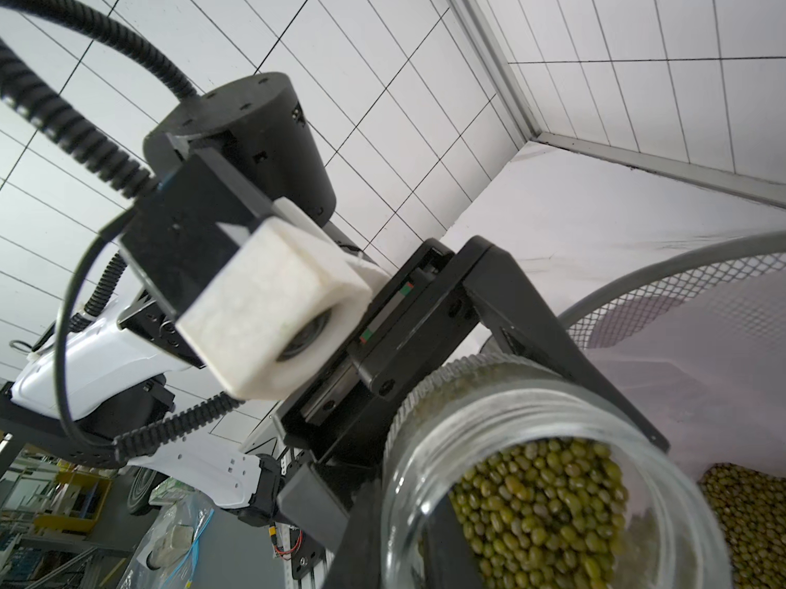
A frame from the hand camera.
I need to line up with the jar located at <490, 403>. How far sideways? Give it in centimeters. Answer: Approximately 2.1 centimeters right.
